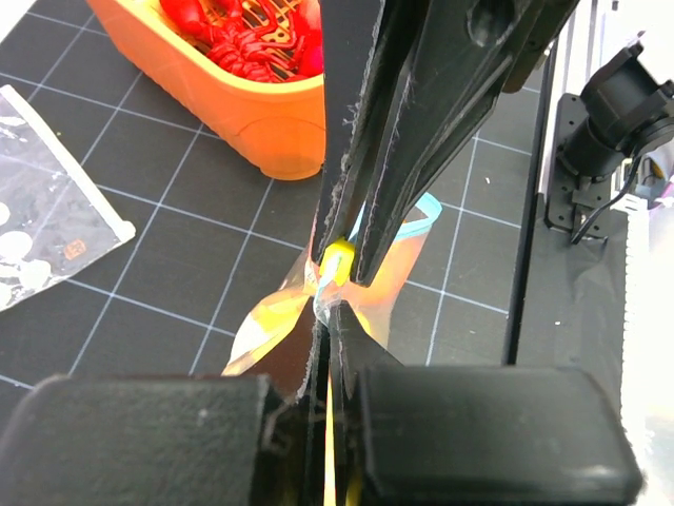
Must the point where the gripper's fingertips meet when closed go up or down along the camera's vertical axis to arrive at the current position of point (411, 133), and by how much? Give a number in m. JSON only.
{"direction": "up", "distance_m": 0.047}

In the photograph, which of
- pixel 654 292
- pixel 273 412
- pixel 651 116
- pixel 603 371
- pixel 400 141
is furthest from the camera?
pixel 654 292

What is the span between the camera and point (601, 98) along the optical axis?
395 mm

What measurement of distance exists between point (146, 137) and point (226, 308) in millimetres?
236

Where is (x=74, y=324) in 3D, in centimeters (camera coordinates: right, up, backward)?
(-26.1, -6.8, -40.5)

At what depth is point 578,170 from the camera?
474mm

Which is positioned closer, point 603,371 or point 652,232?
point 603,371

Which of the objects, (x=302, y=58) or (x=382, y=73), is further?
(x=302, y=58)

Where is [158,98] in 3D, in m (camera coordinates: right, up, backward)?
(-0.223, 0.195, -0.511)

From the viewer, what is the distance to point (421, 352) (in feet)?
1.35

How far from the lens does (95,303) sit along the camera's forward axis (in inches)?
16.27

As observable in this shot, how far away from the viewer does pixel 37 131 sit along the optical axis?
477 mm

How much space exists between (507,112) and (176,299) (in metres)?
0.46

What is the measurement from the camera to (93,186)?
0.46 m

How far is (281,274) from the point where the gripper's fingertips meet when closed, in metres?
0.29

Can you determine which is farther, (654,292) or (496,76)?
(654,292)

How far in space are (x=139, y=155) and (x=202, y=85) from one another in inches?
6.61

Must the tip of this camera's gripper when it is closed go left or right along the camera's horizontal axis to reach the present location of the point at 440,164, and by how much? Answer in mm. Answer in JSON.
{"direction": "right", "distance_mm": 37}

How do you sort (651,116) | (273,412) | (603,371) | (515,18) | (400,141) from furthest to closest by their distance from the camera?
(603,371) → (651,116) → (400,141) → (515,18) → (273,412)

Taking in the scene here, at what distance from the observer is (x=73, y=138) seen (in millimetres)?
483

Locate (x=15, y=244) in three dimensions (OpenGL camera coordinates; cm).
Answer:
(-33.3, 1.2, -42.1)

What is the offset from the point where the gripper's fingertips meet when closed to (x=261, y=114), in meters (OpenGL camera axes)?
(-0.061, 0.137, -0.198)

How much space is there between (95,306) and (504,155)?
1.608 ft

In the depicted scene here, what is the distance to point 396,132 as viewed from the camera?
0.10m

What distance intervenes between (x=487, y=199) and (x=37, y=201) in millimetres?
501

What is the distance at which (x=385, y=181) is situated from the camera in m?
0.11

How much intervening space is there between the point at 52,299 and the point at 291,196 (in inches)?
10.48
